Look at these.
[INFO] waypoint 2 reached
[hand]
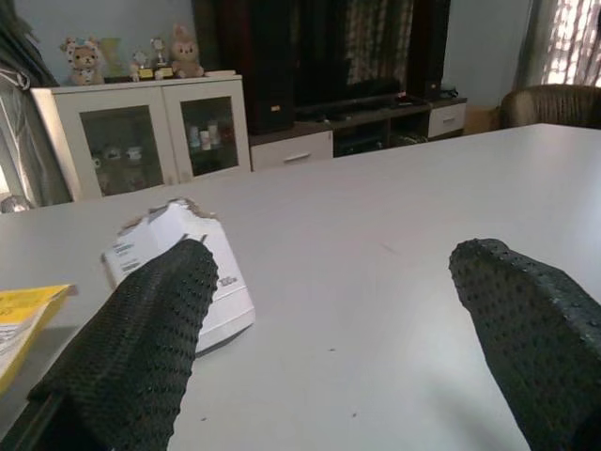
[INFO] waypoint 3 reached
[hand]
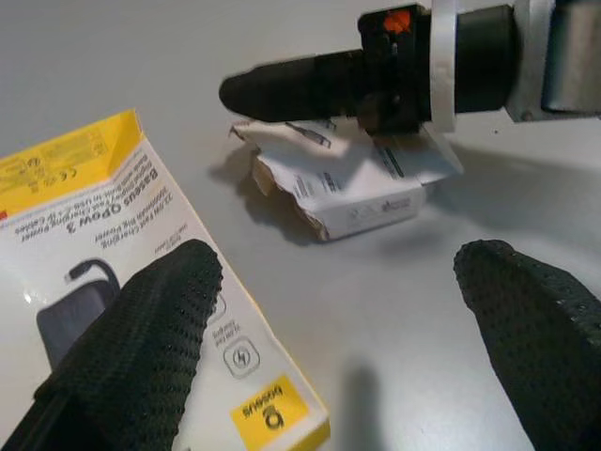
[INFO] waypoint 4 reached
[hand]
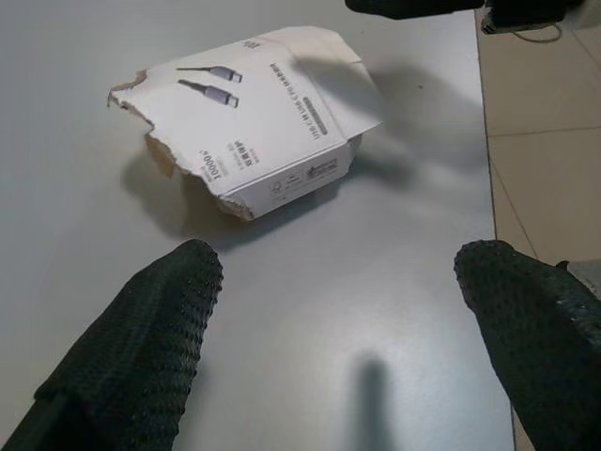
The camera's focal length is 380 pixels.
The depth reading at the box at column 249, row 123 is 17 cm.
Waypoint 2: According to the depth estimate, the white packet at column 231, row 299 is 31 cm from the camera.
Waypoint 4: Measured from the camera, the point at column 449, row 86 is 24 cm away.
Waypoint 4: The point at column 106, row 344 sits 6 cm from the camera.
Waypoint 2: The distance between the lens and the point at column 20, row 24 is 110 cm.
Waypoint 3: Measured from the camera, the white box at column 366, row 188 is 20 cm away.
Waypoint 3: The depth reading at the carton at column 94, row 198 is 18 cm.
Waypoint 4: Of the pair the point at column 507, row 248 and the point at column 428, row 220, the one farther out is the point at column 428, row 220.
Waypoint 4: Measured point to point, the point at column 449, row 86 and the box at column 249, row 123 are 14 cm apart.
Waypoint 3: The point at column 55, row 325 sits 15 cm from the camera.
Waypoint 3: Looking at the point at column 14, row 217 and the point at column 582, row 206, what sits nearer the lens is the point at column 14, row 217.
